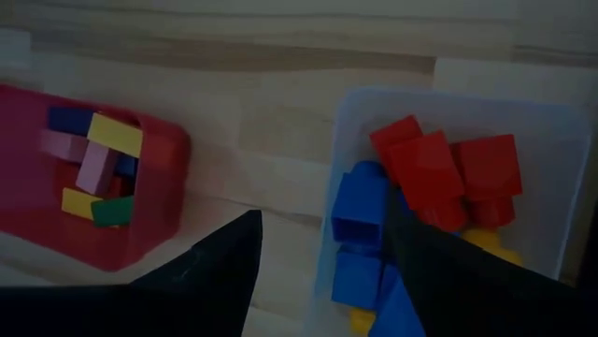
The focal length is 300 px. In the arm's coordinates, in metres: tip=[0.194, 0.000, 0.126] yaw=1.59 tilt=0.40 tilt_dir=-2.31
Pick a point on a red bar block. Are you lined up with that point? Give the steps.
Red bar block: at (424, 168)
Going straight down, the gripper lands at: (360, 187)
Offset right in the picture ≈ 0.038 m
Offset up in the picture ≈ 0.013 m
Picture right, in the arm's axes = (cos(yaw), sin(yaw)) = (cos(1.59), sin(1.59)) = (-0.019, 1.000)
Picture up, in the arm's axes = (-sin(yaw), cos(yaw)) = (-1.000, -0.019)
Move = offset right · picture right + offset up · picture up = 0.038 · (-0.019, 1.000) + 0.013 · (-1.000, -0.019) = (-0.014, 0.038) m
Goal = tip + move = (0.194, 0.000) + (-0.014, 0.038) = (0.180, 0.038) m
Length of the move = √((-0.014)² + 0.038²) = 0.040 m
Lined up (within 0.02 m)? 0.040 ≥ 0.02, so no
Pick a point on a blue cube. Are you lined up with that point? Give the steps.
Blue cube: at (358, 271)
Going straight down, the gripper lands at: (360, 187)
Offset right in the picture ≈ -0.001 m
Offset up in the picture ≈ -0.061 m
Picture right, in the arm's axes = (cos(yaw), sin(yaw)) = (cos(1.59), sin(1.59)) = (-0.019, 1.000)
Picture up, in the arm's axes = (-sin(yaw), cos(yaw)) = (-1.000, -0.019)
Move = offset right · picture right + offset up · picture up = -0.001 · (-0.019, 1.000) + (-0.061) · (-1.000, -0.019) = (0.061, 0.000) m
Goal = tip + move = (0.194, 0.000) + (0.061, 0.000) = (0.255, 0.000) m
Length of the move = √(0.061² + 0.000²) = 0.061 m
Lined up (within 0.02 m)? 0.061 ≥ 0.02, so no
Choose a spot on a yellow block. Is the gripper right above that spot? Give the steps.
Yellow block: at (110, 132)
Going straight down, the gripper lands at: (360, 187)
Offset right in the picture ≈ -0.212 m
Offset up in the picture ≈ 0.037 m
Picture right, in the arm's axes = (cos(yaw), sin(yaw)) = (cos(1.59), sin(1.59)) = (-0.019, 1.000)
Picture up, in the arm's axes = (-sin(yaw), cos(yaw)) = (-1.000, -0.019)
Move = offset right · picture right + offset up · picture up = -0.212 · (-0.019, 1.000) + 0.037 · (-1.000, -0.019) = (-0.033, -0.213) m
Goal = tip + move = (0.194, 0.000) + (-0.033, -0.213) = (0.161, -0.213) m
Length of the move = √((-0.033)² + (-0.213)²) = 0.216 m
Lined up (within 0.02 m)? 0.216 ≥ 0.02, so no
